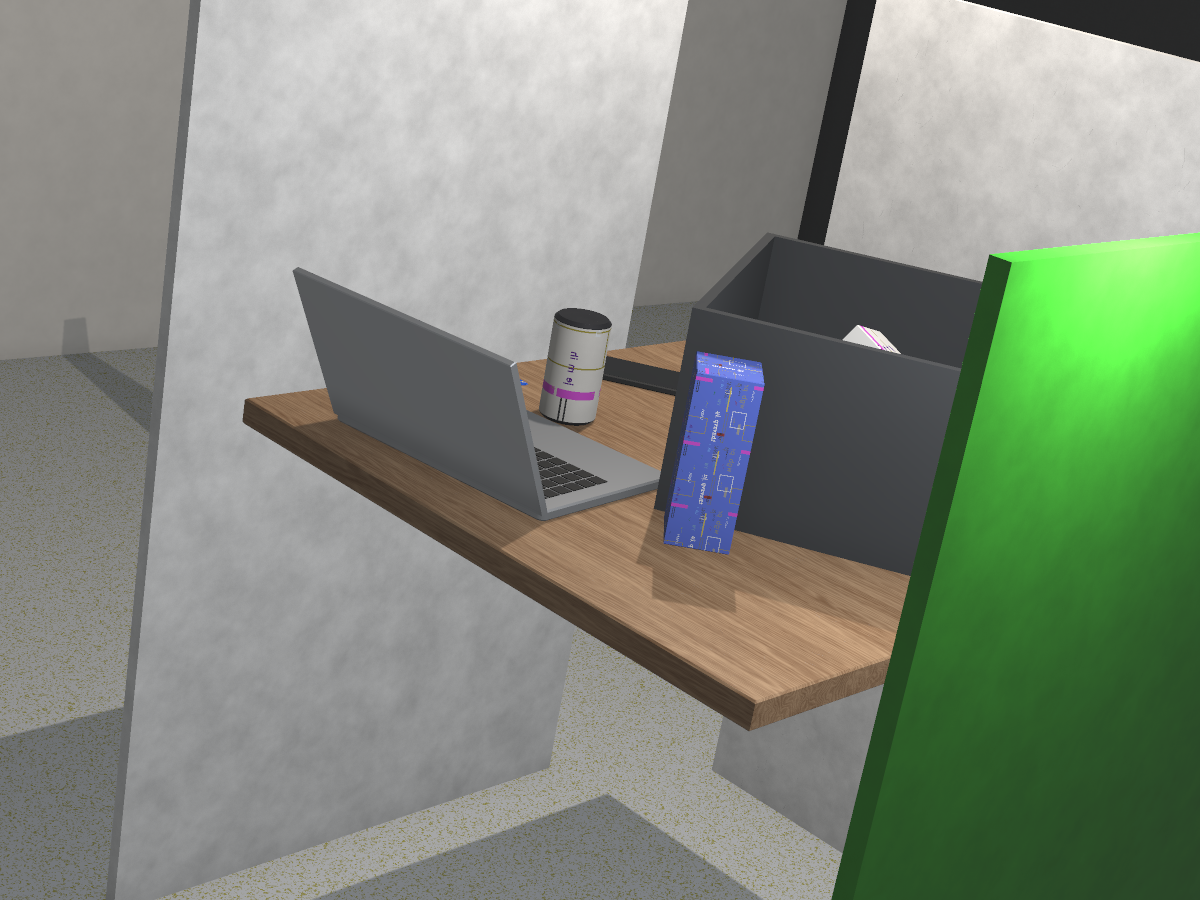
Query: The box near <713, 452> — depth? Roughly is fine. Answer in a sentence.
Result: The distance from the camera to the box near <713, 452> is 189 centimeters.
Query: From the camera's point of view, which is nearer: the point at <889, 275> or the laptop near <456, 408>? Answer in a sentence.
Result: Looking at the point at <889, 275> and the laptop near <456, 408>, what sits nearer the lens is the laptop near <456, 408>.
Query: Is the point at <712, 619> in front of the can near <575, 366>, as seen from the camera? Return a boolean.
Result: true
